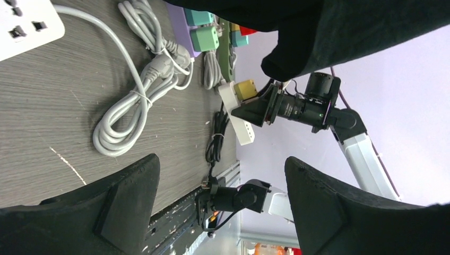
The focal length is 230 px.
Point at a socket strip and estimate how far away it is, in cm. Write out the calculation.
Location: (242, 127)
Edges: (225, 84), (248, 143)
Span in pixels = sqrt((248 - 225)^2 + (143 - 84)^2) = 63 px
Actual span ≈ 15.0 cm
Depth = focal length * actual span / span in pixels = 230 * 15.0 / 63 = 54.8 cm
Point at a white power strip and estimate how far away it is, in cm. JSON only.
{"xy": [32, 26], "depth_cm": 17.5}
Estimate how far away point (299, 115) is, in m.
0.505
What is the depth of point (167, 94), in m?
0.417
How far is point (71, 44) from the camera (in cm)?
23.8
